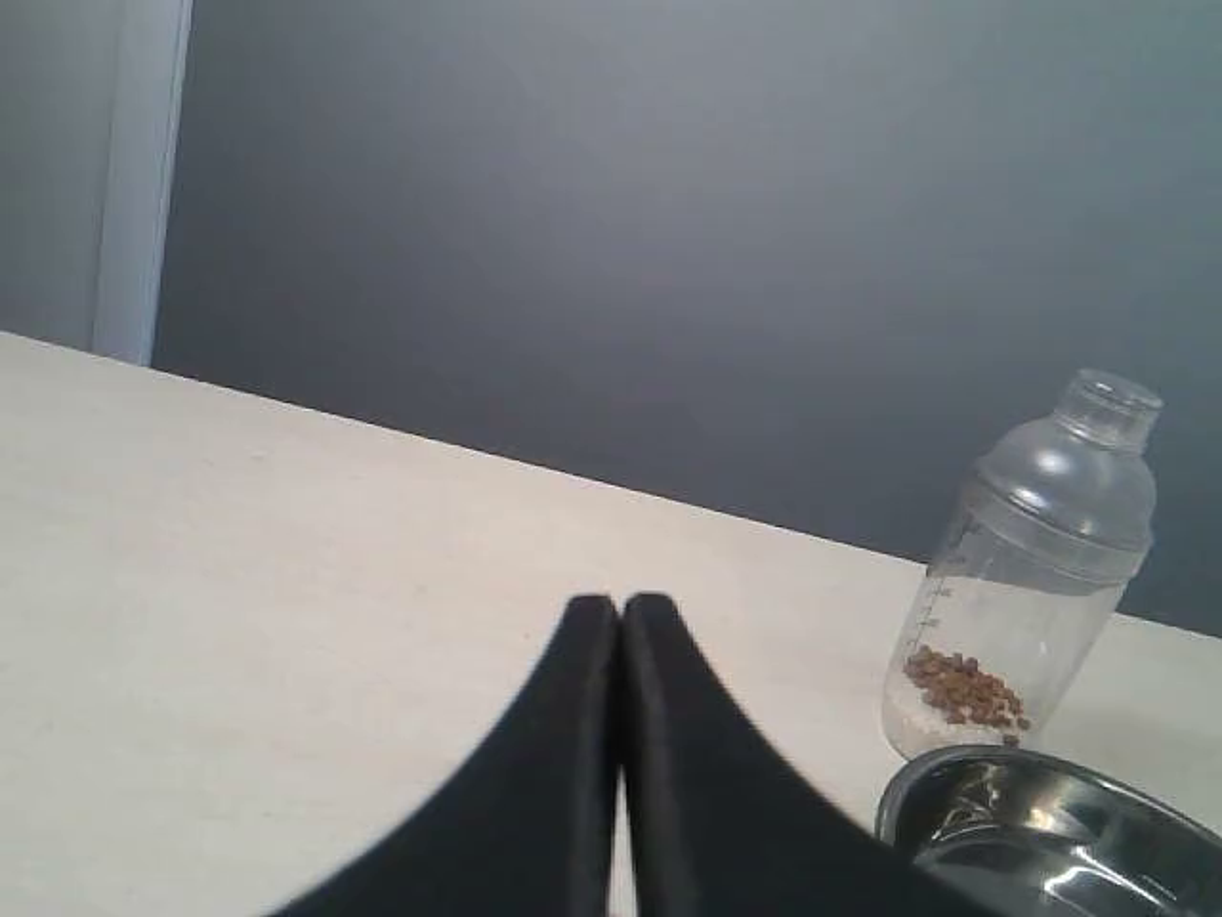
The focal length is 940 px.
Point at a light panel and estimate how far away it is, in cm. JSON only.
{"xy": [134, 172], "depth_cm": 99.5}
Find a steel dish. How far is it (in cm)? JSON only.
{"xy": [1041, 831], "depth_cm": 46.8}
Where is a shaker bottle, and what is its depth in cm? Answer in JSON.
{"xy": [1022, 575], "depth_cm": 45.9}
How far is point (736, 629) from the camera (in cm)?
58.5
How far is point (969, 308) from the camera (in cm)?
99.6
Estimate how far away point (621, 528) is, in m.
0.670
